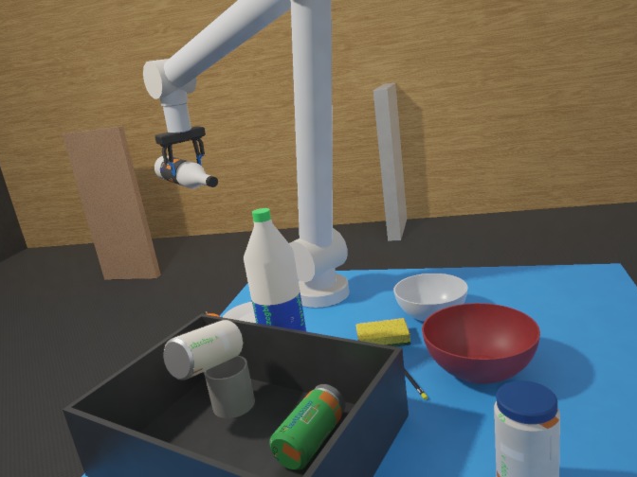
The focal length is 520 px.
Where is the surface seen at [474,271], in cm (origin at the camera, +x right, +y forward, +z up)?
(37.8, 128.0, -7.9)

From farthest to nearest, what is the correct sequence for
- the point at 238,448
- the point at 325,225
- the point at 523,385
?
the point at 325,225, the point at 238,448, the point at 523,385

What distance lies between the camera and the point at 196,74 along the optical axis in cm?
132.7

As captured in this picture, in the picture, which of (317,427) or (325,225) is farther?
(325,225)

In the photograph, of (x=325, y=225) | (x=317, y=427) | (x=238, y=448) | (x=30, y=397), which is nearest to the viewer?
(x=317, y=427)

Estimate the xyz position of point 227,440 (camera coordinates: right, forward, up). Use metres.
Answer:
(-0.141, 0.805, -0.314)

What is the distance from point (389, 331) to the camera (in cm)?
100.9

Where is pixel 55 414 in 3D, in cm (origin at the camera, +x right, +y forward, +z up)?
(-109.9, 214.0, -73.5)

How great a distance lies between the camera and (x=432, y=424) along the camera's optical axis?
0.787 metres

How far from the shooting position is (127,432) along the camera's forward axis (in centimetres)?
66.7

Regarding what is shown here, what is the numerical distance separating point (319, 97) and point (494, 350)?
1.896ft

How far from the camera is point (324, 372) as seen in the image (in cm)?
85.9

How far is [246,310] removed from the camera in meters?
1.218

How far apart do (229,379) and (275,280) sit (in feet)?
0.581

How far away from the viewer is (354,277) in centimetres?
133.7

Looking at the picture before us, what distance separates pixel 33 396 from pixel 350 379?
2028mm

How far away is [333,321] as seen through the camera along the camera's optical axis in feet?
3.715

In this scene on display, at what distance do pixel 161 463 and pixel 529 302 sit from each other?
794 mm

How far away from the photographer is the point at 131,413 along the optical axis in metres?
0.833

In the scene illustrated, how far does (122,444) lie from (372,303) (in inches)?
25.46

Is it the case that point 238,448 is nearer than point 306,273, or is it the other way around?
point 238,448

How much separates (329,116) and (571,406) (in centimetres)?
67.0
